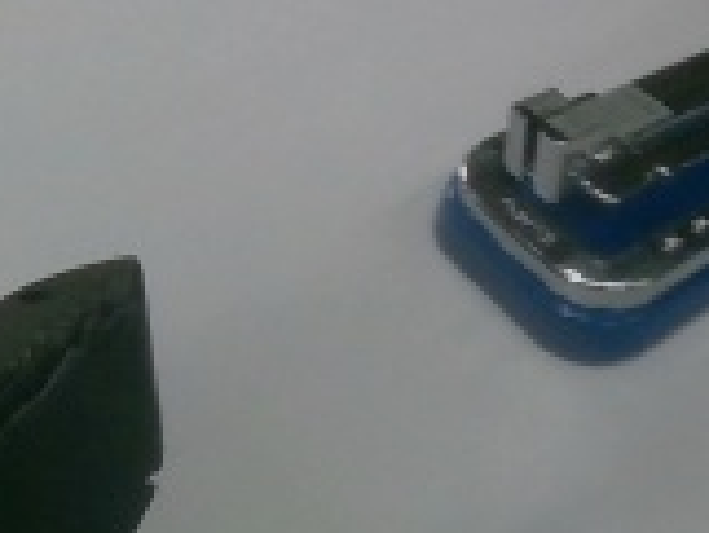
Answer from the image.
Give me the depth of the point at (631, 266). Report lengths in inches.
7.0 inches
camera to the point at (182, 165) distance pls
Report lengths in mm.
230 millimeters
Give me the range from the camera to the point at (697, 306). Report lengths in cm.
18.5 centimeters
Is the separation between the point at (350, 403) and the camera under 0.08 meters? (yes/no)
no
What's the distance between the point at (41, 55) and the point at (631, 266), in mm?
171 millimeters
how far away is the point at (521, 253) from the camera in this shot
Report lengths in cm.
18.4 centimeters
